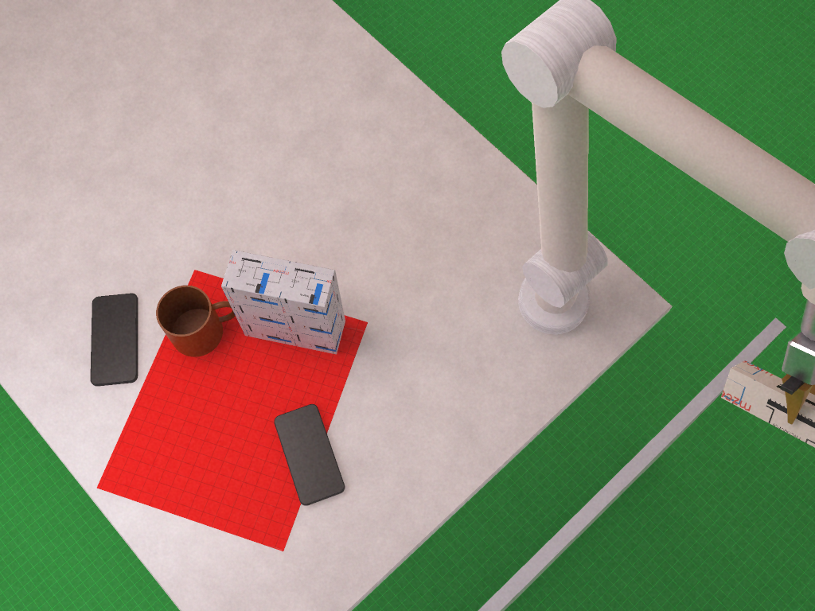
Measured from the camera, the closer of the box at (285,301) and pixel (669,83) is the box at (285,301).
Measured from the camera, the closer of the phone at (115,340) and pixel (690,191) is the phone at (115,340).
Measured from the camera, the closer of pixel (186,435) and pixel (67,7) is pixel (186,435).
Measured from the camera, the closer of pixel (328,311) and pixel (610,85) is pixel (610,85).
Measured from the camera, the closer of pixel (812,328) and the mug at (189,317) is pixel (812,328).
A straight line from the phone at (115,340) to the mug at (189,317) would be thirteen centimetres long.
